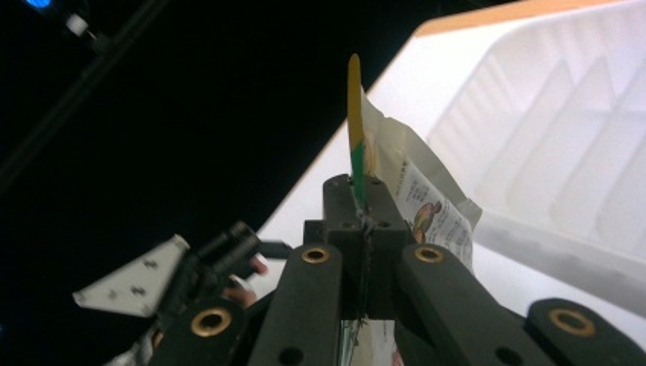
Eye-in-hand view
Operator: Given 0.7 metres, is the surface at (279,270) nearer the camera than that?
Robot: yes
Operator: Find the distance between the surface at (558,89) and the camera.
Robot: 0.299 metres
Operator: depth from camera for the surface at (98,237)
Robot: 1.141 metres
